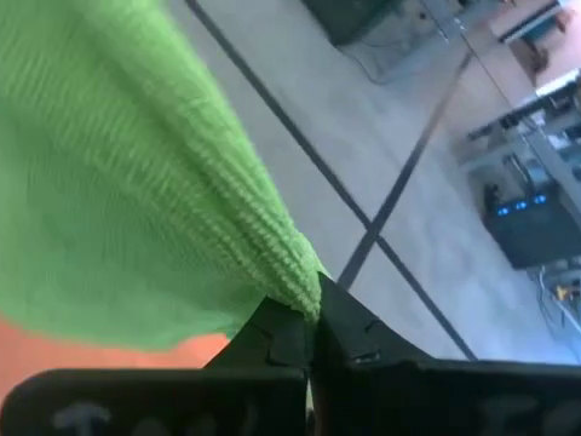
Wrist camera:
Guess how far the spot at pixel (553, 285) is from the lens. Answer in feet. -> 10.9 ft
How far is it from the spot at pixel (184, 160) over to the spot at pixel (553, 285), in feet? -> 12.8 ft
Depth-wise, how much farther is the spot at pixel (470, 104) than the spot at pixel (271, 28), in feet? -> 5.4 ft
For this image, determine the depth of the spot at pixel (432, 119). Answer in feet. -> 10.1 ft
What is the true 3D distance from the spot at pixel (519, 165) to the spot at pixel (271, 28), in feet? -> 7.2 ft
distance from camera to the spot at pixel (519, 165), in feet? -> 10.3 ft
